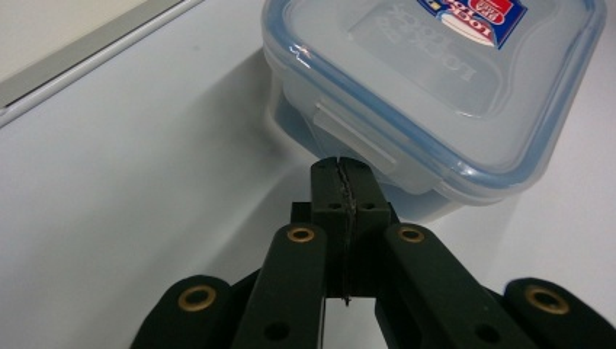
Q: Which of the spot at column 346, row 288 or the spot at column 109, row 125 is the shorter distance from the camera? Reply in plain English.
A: The spot at column 346, row 288, it seems.
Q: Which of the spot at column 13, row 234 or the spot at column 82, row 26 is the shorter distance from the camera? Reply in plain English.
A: The spot at column 13, row 234, it seems.
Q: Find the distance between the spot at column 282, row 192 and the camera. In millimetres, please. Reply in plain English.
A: The camera is 122 millimetres from the spot at column 282, row 192.
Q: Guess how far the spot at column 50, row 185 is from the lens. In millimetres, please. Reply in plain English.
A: Looks like 108 millimetres.
